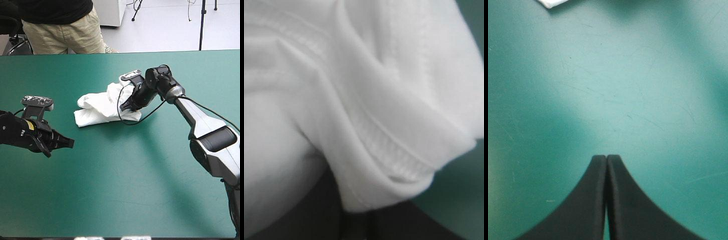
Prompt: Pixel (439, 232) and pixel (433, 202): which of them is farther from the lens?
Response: pixel (433, 202)

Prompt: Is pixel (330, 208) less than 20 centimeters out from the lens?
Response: yes

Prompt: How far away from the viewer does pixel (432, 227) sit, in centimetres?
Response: 6.7

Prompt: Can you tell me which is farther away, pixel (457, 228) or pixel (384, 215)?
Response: pixel (457, 228)

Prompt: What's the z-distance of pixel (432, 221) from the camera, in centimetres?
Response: 7.1

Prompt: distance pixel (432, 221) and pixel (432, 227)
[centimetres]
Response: 0.4

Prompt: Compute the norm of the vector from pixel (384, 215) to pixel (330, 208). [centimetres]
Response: 1.6

